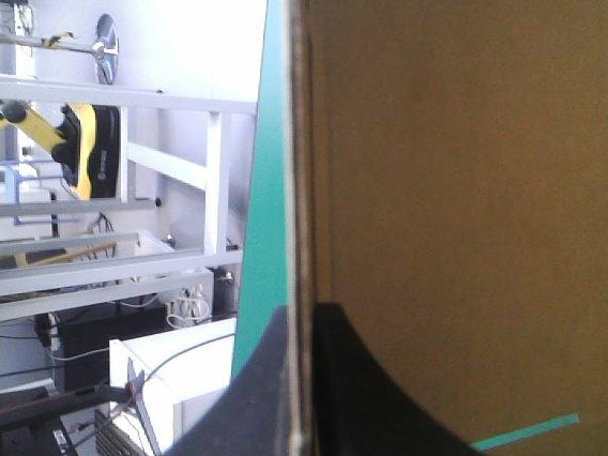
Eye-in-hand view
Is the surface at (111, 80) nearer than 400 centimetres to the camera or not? Yep
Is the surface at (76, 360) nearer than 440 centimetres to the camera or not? Yep
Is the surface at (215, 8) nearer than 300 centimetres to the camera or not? Yep
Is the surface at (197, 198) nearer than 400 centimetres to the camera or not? Yep
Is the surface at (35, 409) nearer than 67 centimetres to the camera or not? Nope
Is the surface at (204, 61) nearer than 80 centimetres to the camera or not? Nope
